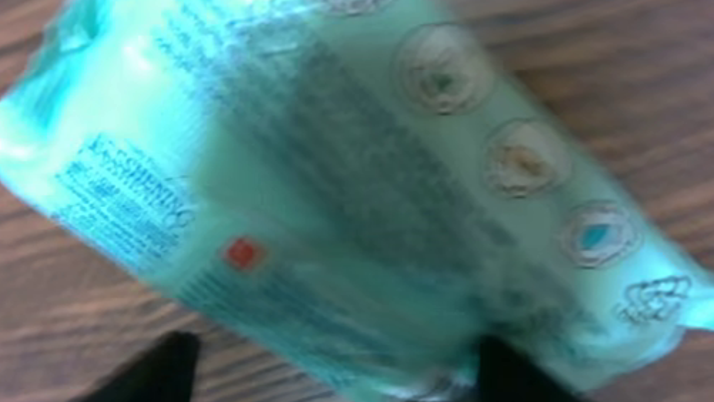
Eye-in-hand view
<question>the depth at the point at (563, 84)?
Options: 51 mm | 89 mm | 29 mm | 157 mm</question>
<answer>89 mm</answer>
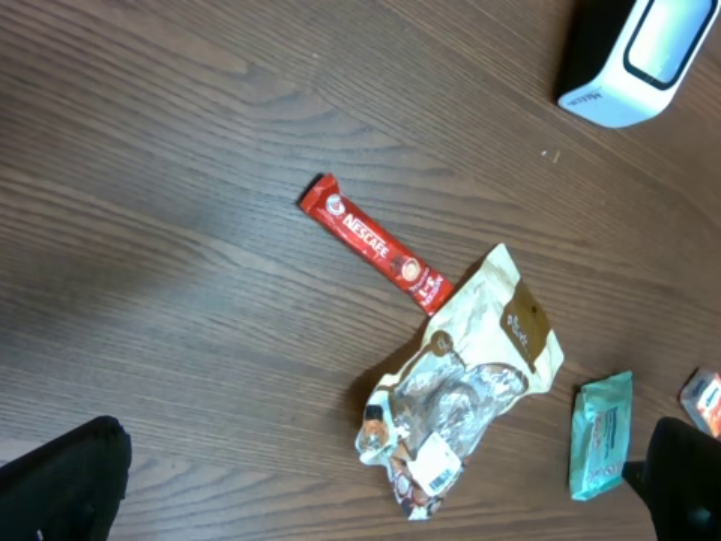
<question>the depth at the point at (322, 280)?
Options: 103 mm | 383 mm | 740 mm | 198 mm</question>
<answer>383 mm</answer>
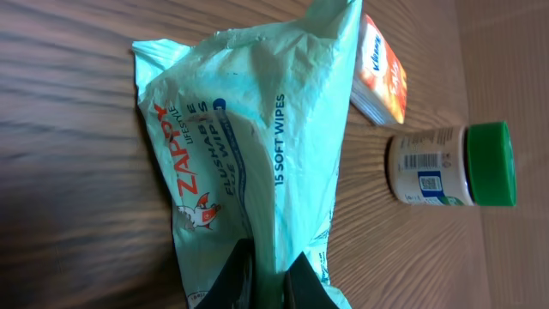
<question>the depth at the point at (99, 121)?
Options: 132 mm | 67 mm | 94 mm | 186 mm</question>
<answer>94 mm</answer>
